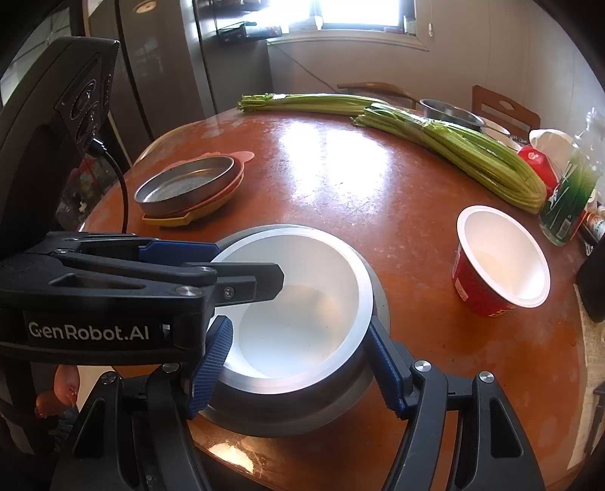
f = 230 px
Need the closer of the white bowl at pixel 303,302 and point 414,250 to the camera. Looks like the white bowl at pixel 303,302.
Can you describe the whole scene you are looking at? I'm looking at a shiny reddish-brown table in a room with a bright window at the back. A white round container sits between my black and blue gripper jaws, with a red and white cup to the right and a metal dish stacked on orange-toned dishes to the left. Long green stalks that look like celery lie across the far side, near a clear bottle and some other items.
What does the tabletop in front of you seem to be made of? Glossy reddish-brown wood
Can you tell me which is farther away, the spot at pixel 185,185 or the red paper cup at pixel 495,264? I think the spot at pixel 185,185.
how far away is the white bowl at pixel 303,302 from point 159,121 approx 1291 mm
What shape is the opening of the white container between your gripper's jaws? Round
